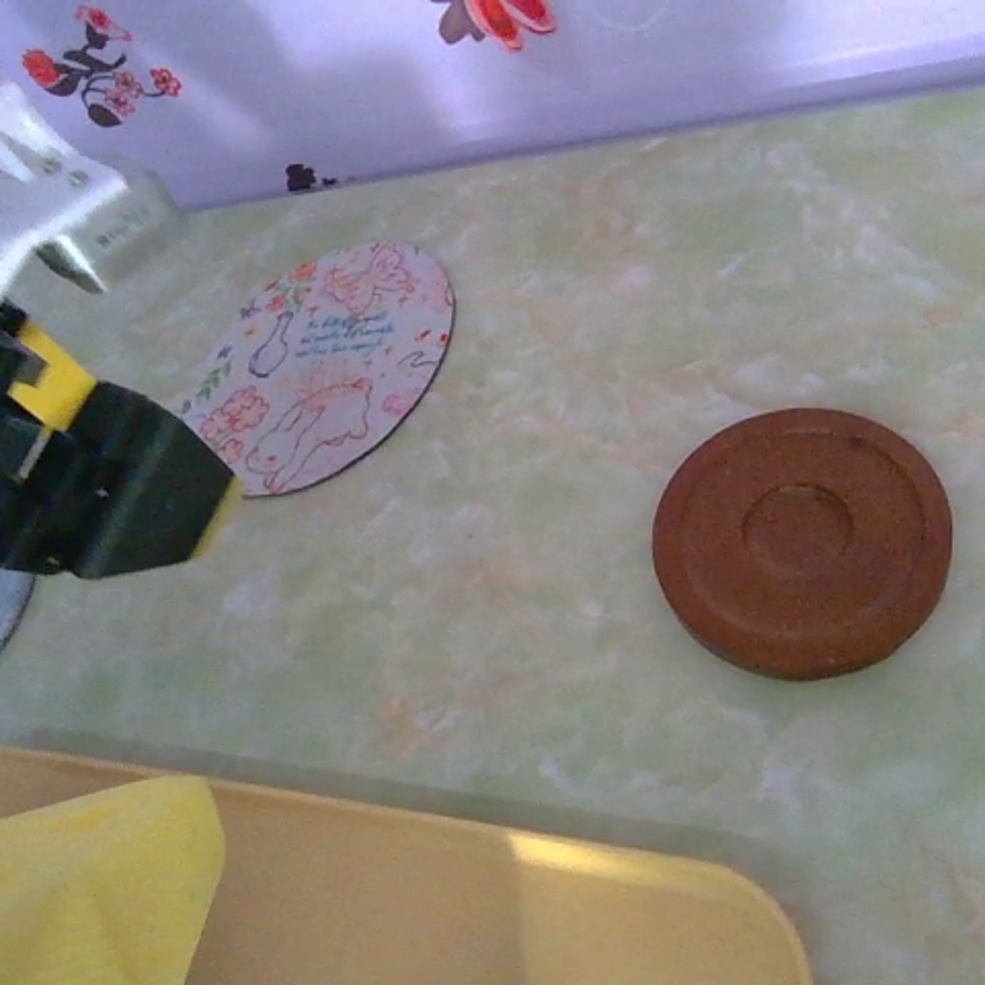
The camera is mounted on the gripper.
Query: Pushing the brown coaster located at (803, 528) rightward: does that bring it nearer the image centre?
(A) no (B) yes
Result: (A) no
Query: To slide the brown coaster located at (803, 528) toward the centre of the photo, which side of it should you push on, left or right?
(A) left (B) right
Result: (B) right
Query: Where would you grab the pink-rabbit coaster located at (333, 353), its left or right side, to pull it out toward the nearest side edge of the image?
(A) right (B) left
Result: (B) left
